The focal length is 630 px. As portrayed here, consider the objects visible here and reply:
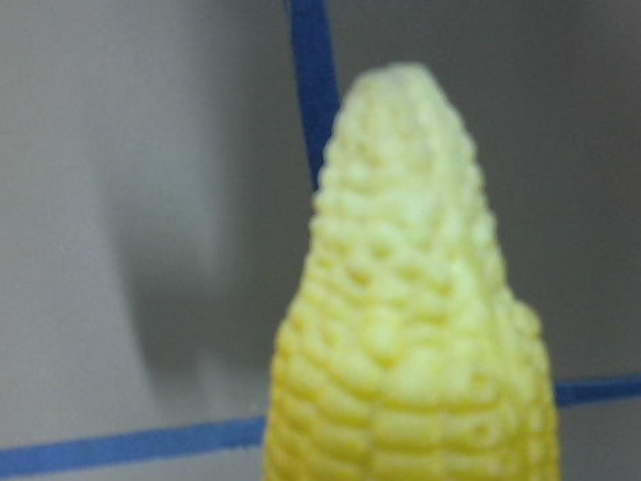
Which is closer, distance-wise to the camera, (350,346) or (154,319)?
(350,346)

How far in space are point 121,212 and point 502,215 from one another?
0.100 m

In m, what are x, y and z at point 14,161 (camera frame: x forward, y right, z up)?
(0.164, -0.079, 0.020)

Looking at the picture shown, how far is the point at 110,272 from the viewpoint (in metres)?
0.174

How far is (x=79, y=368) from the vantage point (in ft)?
0.598

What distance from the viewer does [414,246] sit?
0.100m

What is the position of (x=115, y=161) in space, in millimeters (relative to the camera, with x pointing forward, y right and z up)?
(164, -53, 20)

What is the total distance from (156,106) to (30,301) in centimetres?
6.6

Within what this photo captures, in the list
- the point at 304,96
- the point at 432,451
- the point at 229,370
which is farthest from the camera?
the point at 229,370

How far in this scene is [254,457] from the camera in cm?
19.0

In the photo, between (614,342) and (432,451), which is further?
(614,342)

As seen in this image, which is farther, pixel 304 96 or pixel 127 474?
pixel 127 474

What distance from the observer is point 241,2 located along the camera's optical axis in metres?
0.151

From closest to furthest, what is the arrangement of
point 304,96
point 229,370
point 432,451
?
1. point 432,451
2. point 304,96
3. point 229,370

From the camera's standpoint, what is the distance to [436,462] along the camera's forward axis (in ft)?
0.318

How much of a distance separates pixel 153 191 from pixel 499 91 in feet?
0.301

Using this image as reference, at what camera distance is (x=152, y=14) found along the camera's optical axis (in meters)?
0.153

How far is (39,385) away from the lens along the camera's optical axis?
18.4 cm

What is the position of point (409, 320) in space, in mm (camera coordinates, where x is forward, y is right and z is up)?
(100, 14, -13)

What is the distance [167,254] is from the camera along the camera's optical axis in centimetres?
17.2

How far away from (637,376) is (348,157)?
0.124 meters

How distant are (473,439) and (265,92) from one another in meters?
0.098

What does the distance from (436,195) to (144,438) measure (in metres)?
0.130
